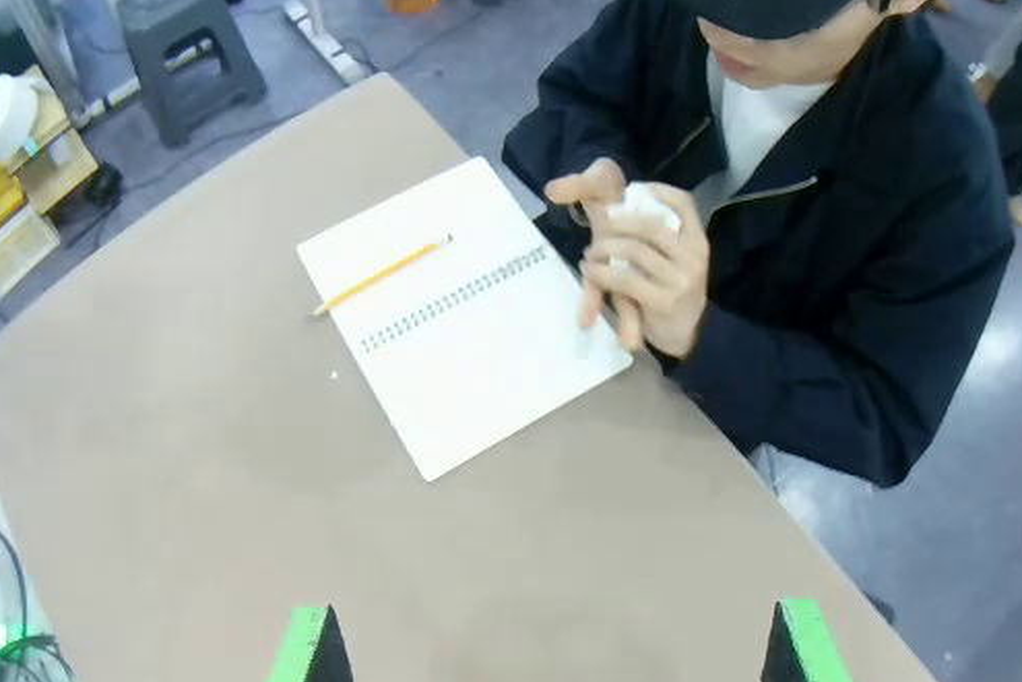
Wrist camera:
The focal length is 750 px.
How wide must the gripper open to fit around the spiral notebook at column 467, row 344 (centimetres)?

20.8

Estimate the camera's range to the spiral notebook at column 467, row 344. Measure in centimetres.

65.3

